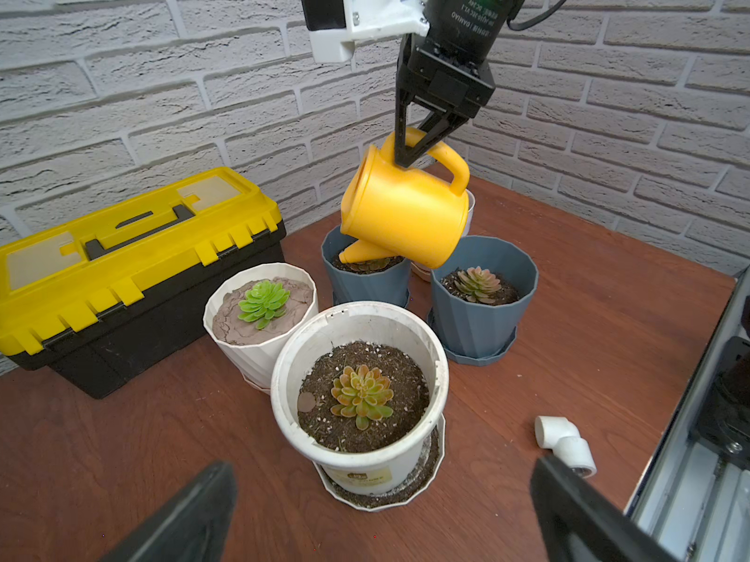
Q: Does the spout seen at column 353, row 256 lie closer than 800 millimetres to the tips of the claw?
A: yes
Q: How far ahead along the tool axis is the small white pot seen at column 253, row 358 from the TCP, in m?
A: 0.228 metres
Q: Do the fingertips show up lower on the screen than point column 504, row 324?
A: yes
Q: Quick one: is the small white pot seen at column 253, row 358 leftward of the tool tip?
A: yes
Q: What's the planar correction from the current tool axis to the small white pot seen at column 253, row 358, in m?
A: 0.151 metres left, 0.141 metres down
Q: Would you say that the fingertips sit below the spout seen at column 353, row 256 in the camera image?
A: yes
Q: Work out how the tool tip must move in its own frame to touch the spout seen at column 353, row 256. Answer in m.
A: 0.041 metres left, 0.057 metres down, 0.312 metres forward
